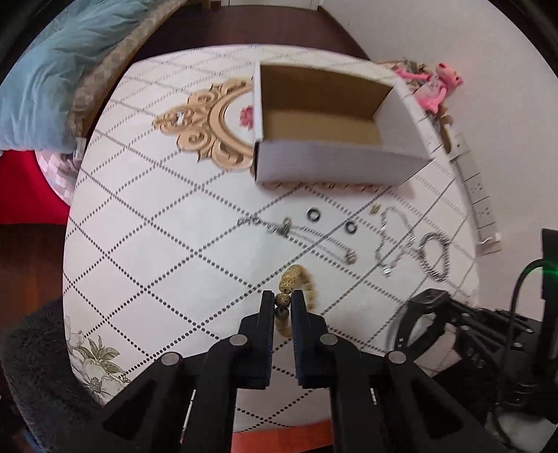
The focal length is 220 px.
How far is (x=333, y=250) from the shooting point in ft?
0.711

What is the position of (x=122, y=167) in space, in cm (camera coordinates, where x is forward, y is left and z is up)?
(21.3, 18.8, 7.5)

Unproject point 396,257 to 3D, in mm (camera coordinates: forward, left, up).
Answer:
(224, -132, -33)

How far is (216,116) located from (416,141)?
0.796 ft

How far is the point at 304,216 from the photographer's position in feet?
0.733

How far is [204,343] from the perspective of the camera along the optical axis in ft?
0.570

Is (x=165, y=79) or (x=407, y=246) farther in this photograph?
(x=165, y=79)

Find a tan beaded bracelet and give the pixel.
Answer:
(297,282)

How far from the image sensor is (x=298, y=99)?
0.827ft

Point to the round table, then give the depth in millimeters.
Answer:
[152,246], 193 millimeters

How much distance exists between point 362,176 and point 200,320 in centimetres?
22.0

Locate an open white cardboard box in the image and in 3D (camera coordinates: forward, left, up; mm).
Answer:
(333, 162), at (197, -51, 60)

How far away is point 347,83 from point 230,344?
0.289 m

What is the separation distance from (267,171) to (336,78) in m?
0.152

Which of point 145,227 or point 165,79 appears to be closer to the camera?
point 145,227

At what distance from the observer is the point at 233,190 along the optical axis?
0.727 feet

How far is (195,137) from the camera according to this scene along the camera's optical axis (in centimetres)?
23.7

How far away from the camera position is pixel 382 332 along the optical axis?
197 mm

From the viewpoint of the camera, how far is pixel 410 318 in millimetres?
164

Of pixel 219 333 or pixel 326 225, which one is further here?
pixel 326 225

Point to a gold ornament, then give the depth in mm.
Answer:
(214,123), 245 mm
